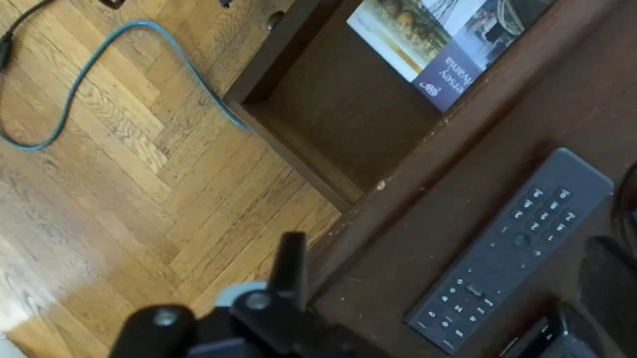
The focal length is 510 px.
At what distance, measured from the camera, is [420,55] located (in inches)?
21.47

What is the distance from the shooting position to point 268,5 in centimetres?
102.8

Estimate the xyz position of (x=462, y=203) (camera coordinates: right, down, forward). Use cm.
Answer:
(10.7, 1.8, 37.3)

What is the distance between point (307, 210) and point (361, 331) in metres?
0.699

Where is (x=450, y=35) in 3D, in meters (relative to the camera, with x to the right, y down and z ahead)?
(0.139, -0.150, 0.533)

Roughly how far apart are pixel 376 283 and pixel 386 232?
4.3cm

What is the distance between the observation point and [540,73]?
1.117 feet

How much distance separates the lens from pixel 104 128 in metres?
1.183

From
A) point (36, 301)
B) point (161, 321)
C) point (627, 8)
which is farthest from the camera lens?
point (36, 301)

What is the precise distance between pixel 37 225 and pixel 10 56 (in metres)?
0.400

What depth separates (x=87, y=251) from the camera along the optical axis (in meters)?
1.272

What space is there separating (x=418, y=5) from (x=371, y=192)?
0.268 metres

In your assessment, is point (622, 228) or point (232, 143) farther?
point (232, 143)

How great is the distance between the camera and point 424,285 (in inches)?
15.49

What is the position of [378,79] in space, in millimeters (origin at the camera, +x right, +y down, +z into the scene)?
(67, -110, 567)

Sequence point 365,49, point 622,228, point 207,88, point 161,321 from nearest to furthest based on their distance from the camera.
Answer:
1. point 161,321
2. point 622,228
3. point 365,49
4. point 207,88

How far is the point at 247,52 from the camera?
1.061m

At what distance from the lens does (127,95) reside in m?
1.150

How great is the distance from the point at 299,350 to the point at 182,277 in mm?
1196

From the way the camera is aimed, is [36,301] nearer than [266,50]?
No

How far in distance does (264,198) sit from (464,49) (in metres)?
0.680

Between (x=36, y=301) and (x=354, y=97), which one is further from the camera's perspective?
(x=36, y=301)

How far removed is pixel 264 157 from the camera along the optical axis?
1.106m
